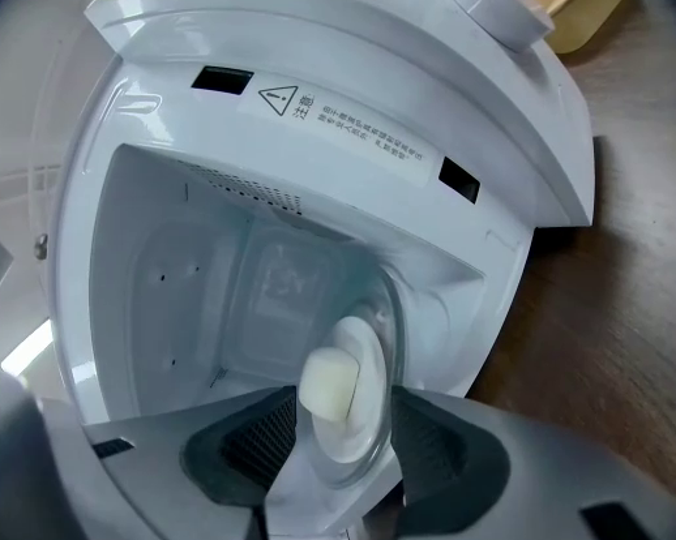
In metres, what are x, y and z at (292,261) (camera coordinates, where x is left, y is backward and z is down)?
(0.071, -0.309, -0.014)

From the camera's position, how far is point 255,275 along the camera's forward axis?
0.302 meters

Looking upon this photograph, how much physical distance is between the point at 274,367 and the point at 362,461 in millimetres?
254

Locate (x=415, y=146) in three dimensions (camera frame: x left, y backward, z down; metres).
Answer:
(-0.026, -0.061, -0.043)

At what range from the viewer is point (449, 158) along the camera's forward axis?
65 millimetres

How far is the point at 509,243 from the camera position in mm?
75

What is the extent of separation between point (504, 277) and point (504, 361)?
0.058 m

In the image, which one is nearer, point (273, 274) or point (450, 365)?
point (450, 365)

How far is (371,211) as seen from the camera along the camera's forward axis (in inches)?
2.54

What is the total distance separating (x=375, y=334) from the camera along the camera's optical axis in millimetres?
146

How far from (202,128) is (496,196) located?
112 mm

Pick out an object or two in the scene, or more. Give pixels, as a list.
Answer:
- microwave (349, 98)
- glass turntable (390, 334)
- dish (362, 406)

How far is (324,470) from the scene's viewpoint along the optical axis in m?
0.136

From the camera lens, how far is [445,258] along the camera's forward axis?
86 millimetres

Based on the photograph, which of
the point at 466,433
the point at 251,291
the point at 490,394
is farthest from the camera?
the point at 251,291

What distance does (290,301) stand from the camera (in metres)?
0.317

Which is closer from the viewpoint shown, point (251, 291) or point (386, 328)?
point (386, 328)
